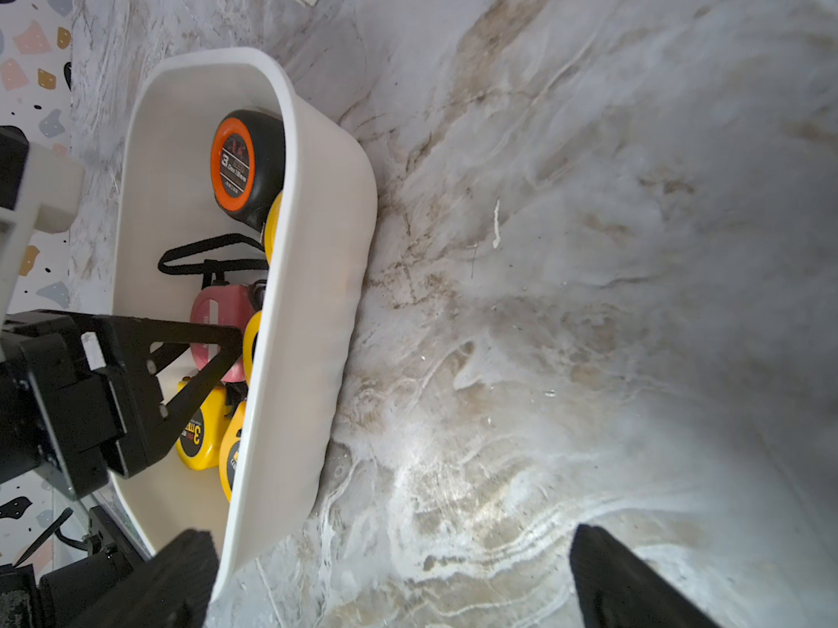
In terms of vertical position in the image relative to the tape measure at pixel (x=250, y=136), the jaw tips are further down.
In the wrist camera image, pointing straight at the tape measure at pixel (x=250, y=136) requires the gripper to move up.
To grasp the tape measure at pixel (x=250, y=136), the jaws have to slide left.
